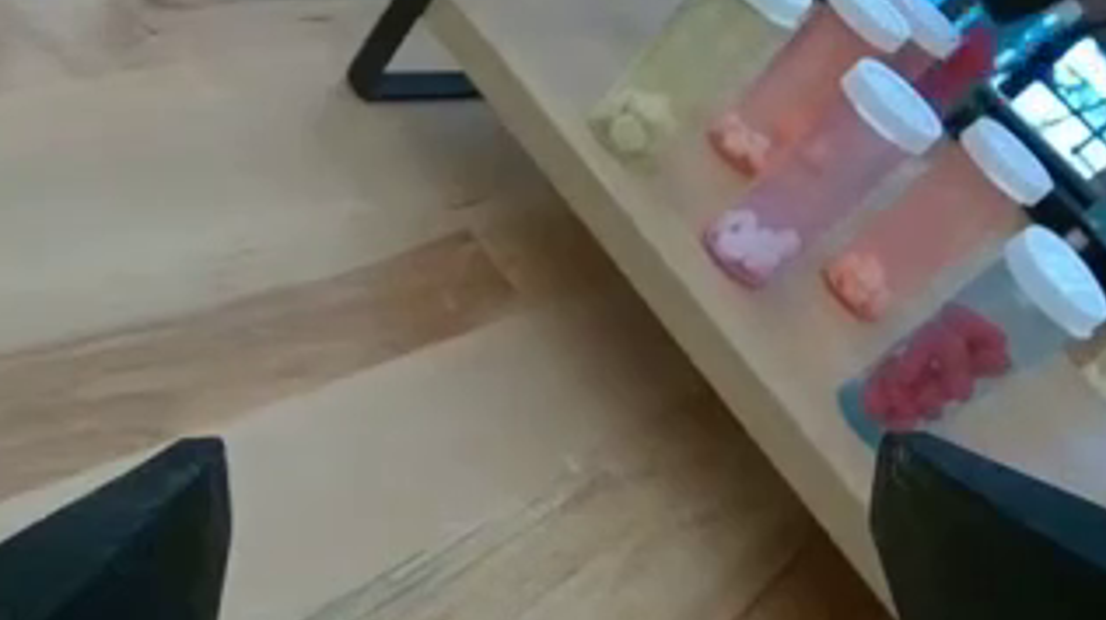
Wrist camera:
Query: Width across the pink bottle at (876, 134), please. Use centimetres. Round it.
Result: Somewhere near 2 cm.
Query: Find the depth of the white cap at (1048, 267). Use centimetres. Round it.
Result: 26 cm from the camera.
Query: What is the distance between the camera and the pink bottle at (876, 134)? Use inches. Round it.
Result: I'd say 11 in.
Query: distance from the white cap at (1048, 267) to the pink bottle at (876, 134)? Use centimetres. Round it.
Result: Somewhere around 5 cm.
